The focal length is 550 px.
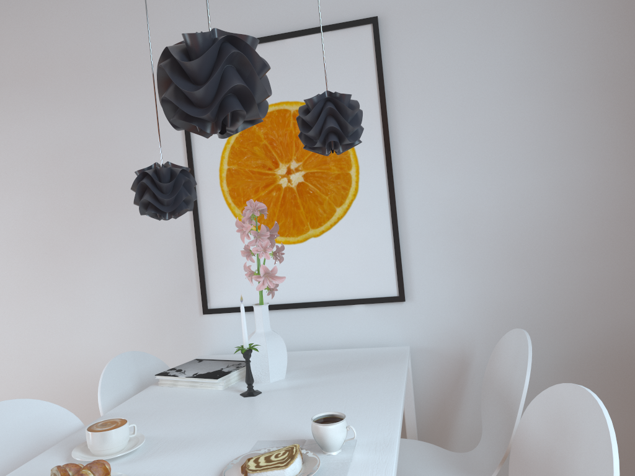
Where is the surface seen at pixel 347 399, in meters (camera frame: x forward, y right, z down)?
(1.47, 0.12, 0.45)

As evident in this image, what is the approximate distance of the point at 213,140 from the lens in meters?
2.17

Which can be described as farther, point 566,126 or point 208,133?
point 566,126

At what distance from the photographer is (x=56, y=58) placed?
2329 millimetres

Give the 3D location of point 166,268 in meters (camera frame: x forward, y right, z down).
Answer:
(2.25, -0.55, 0.15)

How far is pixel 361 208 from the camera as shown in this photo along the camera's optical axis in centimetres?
205

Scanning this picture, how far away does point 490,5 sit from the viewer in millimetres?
1941

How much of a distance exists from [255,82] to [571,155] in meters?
1.17

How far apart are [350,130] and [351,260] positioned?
2.66 feet

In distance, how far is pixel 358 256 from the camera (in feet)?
6.76

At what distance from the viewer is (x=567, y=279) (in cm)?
191

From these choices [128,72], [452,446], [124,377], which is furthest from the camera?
[128,72]

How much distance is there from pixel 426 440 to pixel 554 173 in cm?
107

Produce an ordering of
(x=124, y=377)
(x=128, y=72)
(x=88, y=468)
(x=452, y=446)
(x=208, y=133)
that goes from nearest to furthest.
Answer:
(x=88, y=468) < (x=208, y=133) < (x=124, y=377) < (x=452, y=446) < (x=128, y=72)

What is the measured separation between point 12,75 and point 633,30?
7.95ft

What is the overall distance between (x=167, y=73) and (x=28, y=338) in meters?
1.57

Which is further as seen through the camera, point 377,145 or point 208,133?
point 377,145

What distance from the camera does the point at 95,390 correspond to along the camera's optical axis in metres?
2.34

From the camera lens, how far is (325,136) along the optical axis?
4.45 feet

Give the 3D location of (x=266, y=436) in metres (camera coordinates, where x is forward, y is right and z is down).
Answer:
(1.27, -0.08, 0.47)

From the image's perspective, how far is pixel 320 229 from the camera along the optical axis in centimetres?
209

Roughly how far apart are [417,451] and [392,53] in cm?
140

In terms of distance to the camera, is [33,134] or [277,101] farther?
[33,134]
